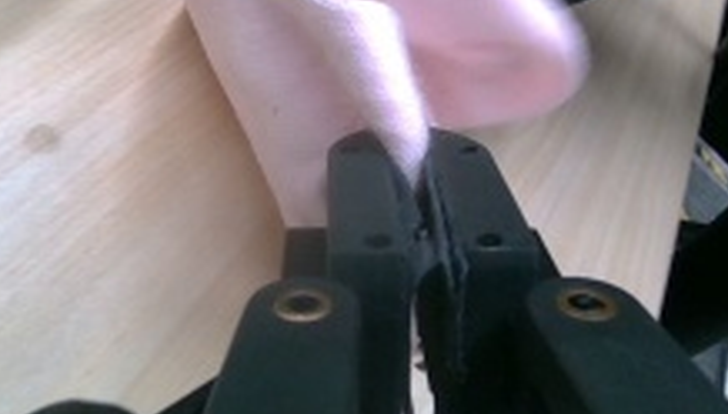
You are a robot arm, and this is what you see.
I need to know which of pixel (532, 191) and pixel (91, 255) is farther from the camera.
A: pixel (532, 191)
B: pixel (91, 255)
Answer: A
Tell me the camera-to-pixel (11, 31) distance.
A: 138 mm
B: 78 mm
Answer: A
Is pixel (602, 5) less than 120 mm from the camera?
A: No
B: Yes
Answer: A
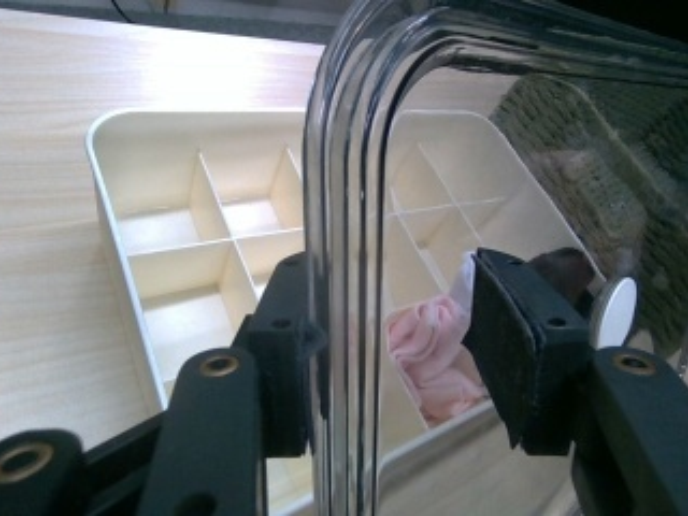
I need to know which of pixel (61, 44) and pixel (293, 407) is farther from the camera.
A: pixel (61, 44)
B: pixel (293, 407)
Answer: A
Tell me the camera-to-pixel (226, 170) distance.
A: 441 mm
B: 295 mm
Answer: B
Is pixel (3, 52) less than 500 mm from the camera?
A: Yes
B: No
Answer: A
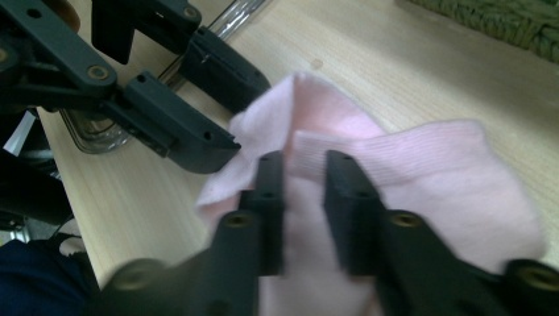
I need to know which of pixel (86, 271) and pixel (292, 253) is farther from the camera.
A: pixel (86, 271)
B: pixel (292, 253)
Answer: A
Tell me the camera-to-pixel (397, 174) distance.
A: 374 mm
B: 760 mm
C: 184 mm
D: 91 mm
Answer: D
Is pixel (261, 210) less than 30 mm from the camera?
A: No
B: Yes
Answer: A
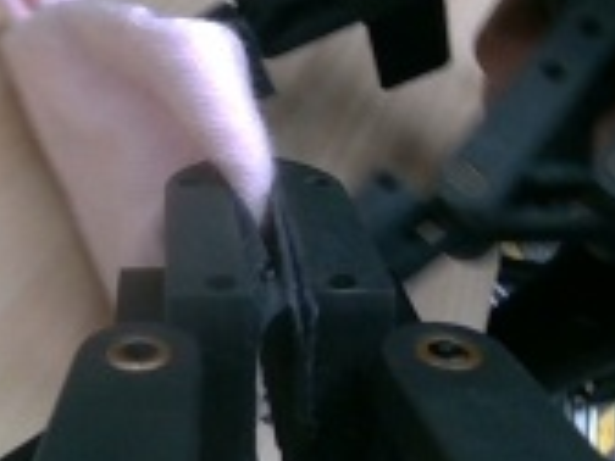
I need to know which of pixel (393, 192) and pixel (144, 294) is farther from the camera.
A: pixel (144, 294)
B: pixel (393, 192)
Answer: B
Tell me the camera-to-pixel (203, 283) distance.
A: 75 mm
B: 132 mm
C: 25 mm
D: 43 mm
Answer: A
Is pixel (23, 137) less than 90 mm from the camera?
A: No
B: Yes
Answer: A
